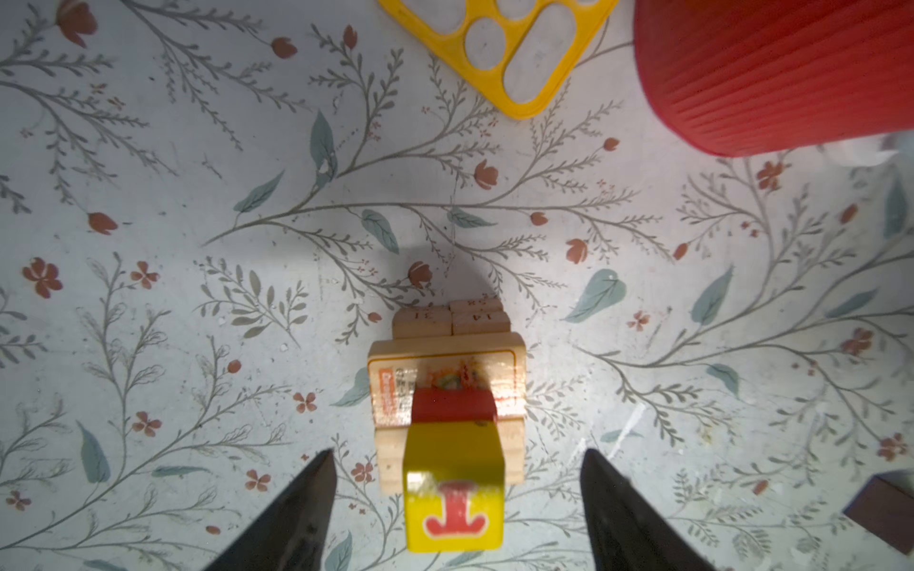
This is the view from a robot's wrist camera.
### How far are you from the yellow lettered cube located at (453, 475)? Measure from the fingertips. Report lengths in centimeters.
0.3 centimeters

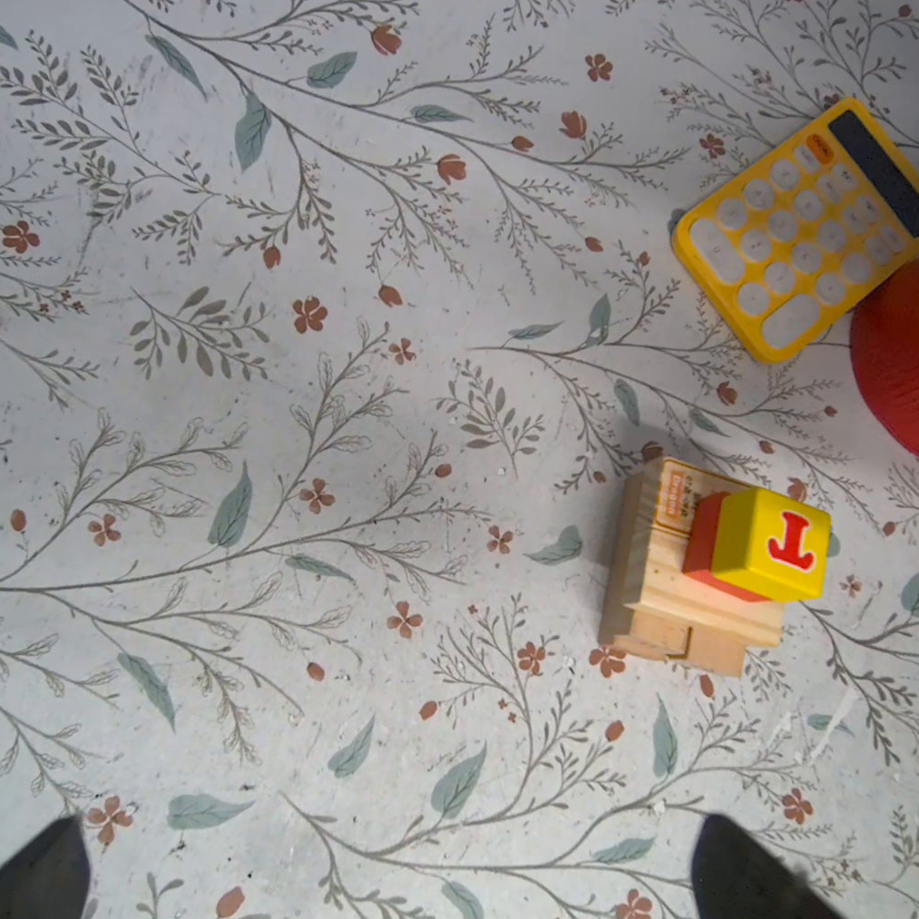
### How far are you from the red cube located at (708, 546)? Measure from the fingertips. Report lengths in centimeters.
18.6 centimeters

